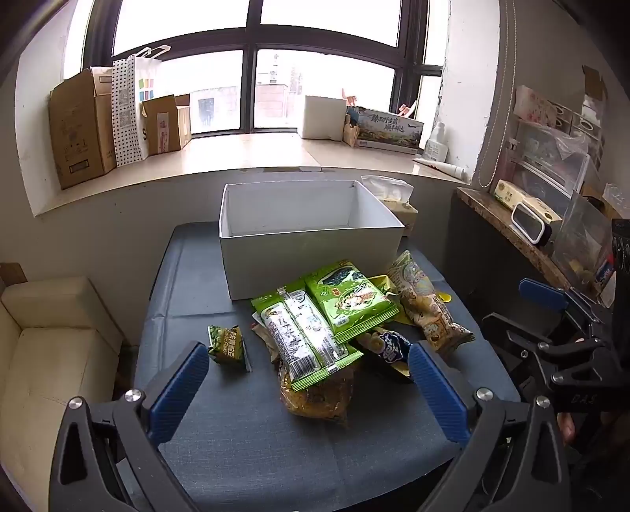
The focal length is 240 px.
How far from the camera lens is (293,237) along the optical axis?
0.329 m

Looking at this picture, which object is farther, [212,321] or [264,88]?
[264,88]

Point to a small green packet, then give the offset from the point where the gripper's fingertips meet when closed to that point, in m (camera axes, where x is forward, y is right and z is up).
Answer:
(226, 347), offset (0.153, -0.106, -0.059)

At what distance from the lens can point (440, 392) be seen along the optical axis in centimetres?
7.5

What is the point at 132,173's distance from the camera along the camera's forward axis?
50.1 cm

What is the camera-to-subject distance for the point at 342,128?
2.688ft

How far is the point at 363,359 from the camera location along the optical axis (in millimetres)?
290

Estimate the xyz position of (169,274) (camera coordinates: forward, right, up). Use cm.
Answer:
(41.0, -27.1, -0.3)

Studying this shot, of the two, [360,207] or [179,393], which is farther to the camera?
[360,207]

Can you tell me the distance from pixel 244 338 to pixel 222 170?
0.385 metres

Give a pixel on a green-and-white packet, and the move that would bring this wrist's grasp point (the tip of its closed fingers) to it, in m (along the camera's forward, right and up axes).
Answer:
(303, 339), offset (0.128, -0.008, -0.038)

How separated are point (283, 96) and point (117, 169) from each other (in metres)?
0.742

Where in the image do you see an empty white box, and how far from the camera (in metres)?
(307, 252), 0.353 metres

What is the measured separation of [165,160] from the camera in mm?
577

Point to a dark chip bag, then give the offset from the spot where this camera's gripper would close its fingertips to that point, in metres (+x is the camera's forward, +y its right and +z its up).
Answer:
[388, 351], offset (0.144, 0.095, -0.061)

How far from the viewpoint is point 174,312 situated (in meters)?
0.346

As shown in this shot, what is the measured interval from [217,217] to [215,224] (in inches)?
0.85

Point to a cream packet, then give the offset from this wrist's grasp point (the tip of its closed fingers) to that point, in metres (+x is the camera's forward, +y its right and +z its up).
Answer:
(429, 311), offset (0.197, 0.177, -0.023)

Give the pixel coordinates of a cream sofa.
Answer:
[47,355]

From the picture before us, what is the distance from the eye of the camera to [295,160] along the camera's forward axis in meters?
0.579

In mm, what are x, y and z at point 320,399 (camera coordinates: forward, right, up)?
(252, 11, -146)

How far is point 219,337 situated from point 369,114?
0.867m

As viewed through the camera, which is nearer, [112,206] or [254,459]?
[254,459]
